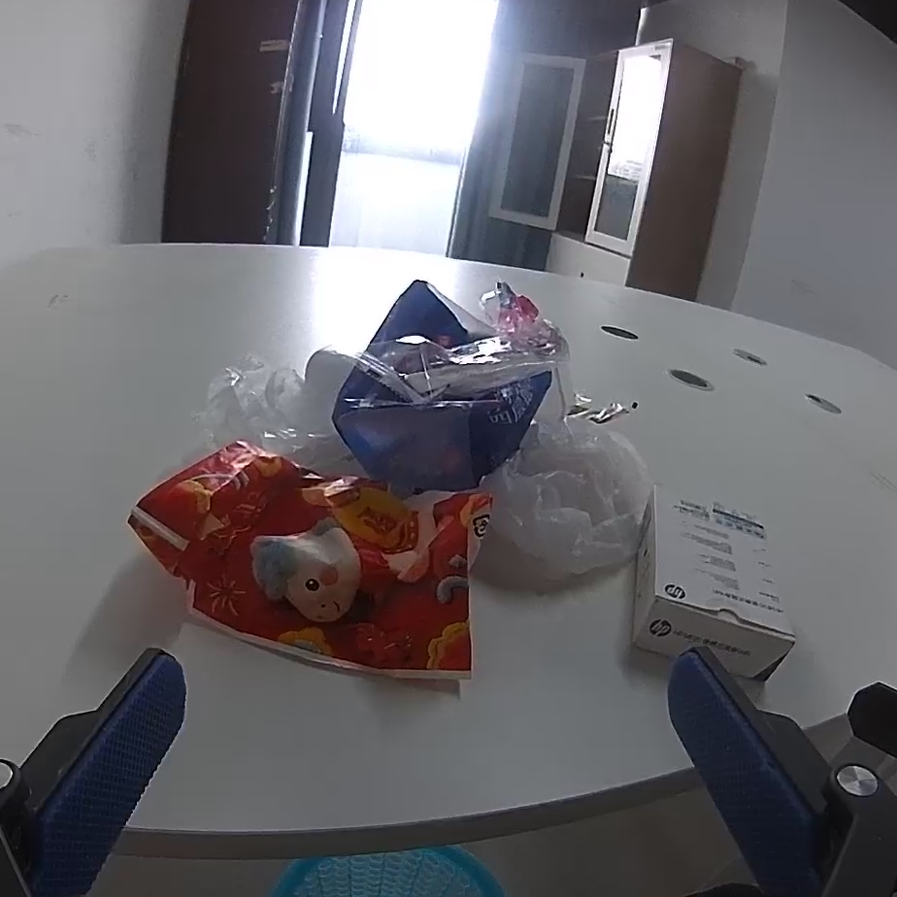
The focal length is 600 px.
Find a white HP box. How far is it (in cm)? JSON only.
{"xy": [711, 585], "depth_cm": 26.3}
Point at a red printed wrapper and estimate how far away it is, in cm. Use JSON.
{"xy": [311, 569], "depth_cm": 23.9}
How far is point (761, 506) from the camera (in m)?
0.42
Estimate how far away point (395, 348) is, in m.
0.29
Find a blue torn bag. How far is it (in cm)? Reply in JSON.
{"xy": [439, 413], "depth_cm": 28.7}
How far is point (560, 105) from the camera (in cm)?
270.8
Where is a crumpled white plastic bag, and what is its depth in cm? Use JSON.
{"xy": [562, 499], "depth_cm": 30.7}
